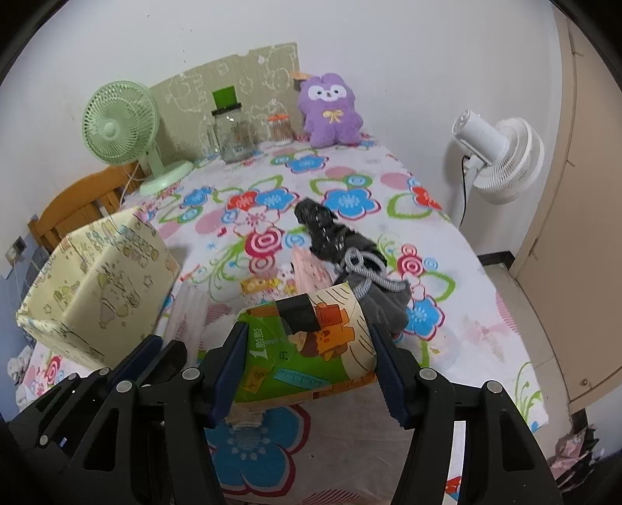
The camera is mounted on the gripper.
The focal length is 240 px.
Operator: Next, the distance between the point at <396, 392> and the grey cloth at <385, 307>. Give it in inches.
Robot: Just about 3.5 inches.
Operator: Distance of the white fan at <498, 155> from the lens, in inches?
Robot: Depth: 17.2 inches.
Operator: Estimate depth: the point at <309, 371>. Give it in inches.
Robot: The depth is 4.0 inches.
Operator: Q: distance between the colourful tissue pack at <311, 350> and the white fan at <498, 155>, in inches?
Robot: Approximately 27.1 inches.
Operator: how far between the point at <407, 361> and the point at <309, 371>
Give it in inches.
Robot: Looks like 1.7 inches.
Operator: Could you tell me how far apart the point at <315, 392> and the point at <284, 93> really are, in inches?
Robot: My estimate is 26.2 inches.
